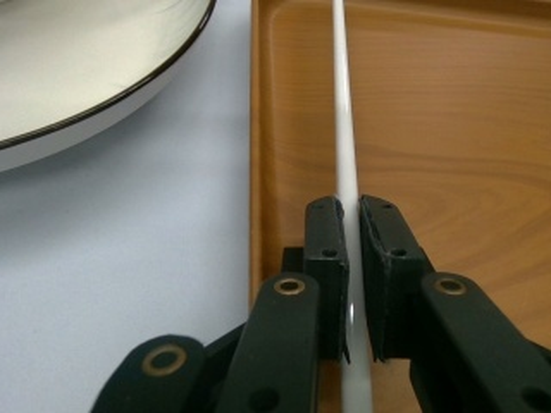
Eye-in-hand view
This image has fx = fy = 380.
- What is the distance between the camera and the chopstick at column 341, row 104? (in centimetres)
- Looks like 13.2cm.
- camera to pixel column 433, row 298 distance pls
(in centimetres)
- Somewhere near 6.4cm.
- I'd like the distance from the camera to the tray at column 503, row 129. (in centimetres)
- About 15.0cm.
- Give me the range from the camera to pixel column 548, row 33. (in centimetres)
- 19.5cm, roughly.
